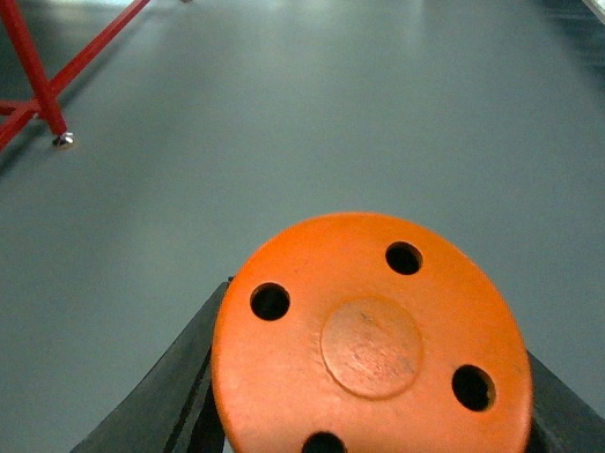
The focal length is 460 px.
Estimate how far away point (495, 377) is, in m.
0.065
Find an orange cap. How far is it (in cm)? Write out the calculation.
Position in the image: (373, 342)
Edge pixels: (215, 333), (519, 333)
Size in the image = 519 - 215 = 304 px
True size ~ 4.6 cm
Distance = focal length * true size / size in the image = 460 * 4.6 / 304 = 7.0 cm
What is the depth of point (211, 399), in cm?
6.8
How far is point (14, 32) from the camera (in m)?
1.362
